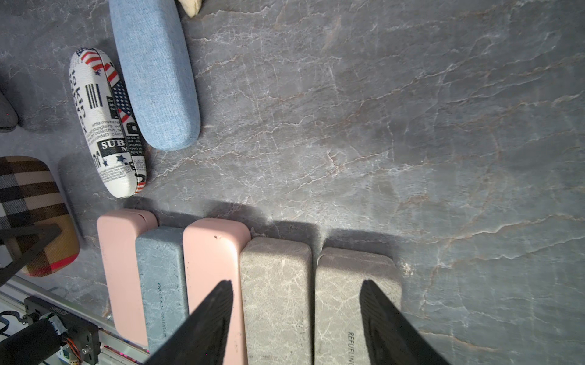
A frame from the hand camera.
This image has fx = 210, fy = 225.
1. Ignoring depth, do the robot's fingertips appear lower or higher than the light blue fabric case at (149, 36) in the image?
lower
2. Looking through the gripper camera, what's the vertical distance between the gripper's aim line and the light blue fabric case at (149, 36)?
up by 11.2 cm
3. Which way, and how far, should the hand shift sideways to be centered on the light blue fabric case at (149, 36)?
left by 13.1 cm
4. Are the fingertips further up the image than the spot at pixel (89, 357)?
yes
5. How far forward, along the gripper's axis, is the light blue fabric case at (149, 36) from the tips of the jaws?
approximately 15.3 cm
